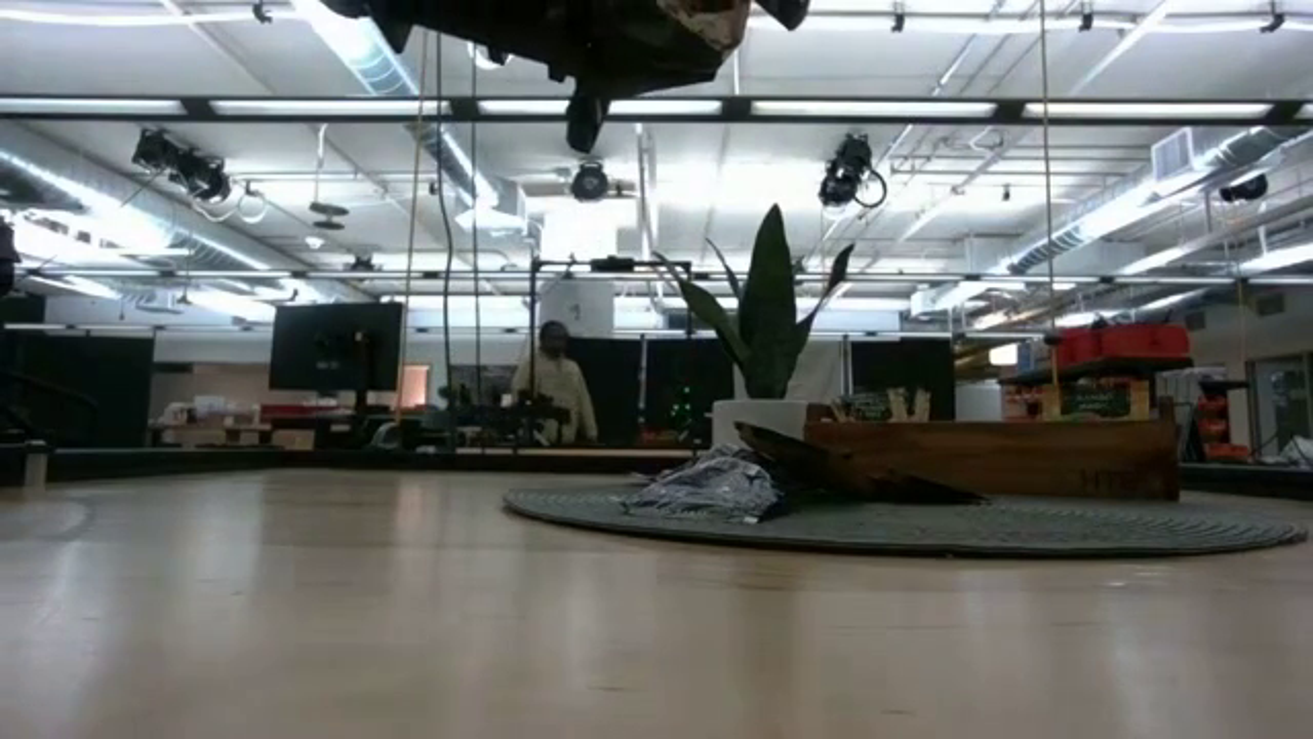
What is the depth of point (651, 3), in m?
0.41
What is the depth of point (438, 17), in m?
0.42
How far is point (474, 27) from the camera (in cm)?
41.7
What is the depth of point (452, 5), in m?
0.41
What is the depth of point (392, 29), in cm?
41.9
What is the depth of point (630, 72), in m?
0.43
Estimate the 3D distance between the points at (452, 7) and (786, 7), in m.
0.27
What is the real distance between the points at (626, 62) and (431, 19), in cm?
12.5
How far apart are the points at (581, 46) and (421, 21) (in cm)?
10.4
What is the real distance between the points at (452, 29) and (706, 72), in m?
0.16
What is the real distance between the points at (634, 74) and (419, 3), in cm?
13.8
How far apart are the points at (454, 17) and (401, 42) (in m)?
0.04
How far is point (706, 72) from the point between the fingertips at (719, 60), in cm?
1.1
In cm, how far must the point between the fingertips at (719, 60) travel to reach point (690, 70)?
1.9
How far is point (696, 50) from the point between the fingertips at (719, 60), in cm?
2.1
